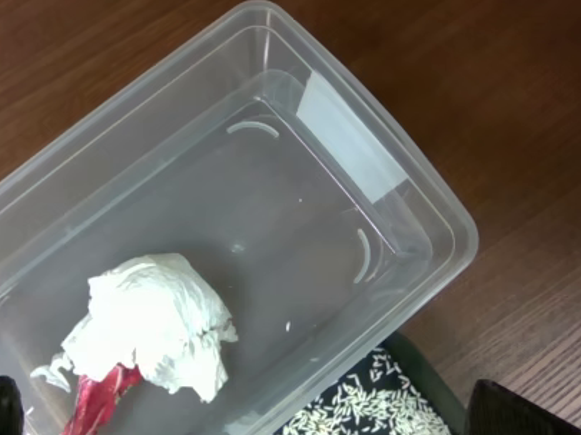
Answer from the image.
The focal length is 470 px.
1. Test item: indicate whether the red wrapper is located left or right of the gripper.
left
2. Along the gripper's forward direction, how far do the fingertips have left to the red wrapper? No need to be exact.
16 cm
